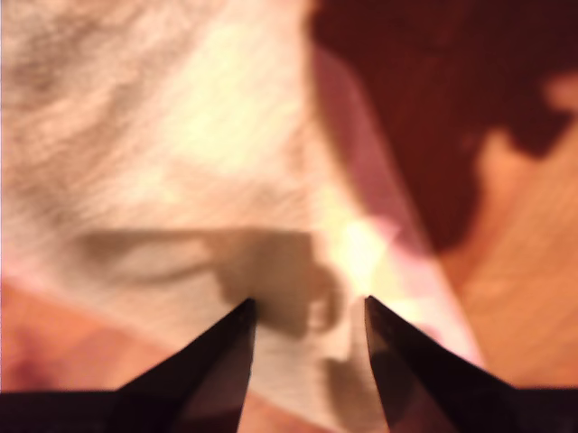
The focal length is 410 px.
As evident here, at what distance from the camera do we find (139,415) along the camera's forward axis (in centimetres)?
6.1

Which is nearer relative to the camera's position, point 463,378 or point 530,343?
point 463,378

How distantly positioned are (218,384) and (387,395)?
0.149ft

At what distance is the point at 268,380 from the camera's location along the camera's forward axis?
14.2cm

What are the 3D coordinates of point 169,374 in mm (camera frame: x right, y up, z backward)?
(-27, -32, -86)

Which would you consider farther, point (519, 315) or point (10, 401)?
point (519, 315)

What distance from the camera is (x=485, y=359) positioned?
0.144 m

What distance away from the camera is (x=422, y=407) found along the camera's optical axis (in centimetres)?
8.5

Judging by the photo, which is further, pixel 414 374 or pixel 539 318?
pixel 539 318

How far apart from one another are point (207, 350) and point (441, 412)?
5.2 cm

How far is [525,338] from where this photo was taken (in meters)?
0.144

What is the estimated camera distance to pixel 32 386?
0.145 m

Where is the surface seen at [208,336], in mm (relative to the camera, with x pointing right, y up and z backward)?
(-23, -29, -104)

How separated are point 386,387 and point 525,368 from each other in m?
0.069

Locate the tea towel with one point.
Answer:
(181, 162)

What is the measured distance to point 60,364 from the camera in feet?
0.472

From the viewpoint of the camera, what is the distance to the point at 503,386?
7.9cm
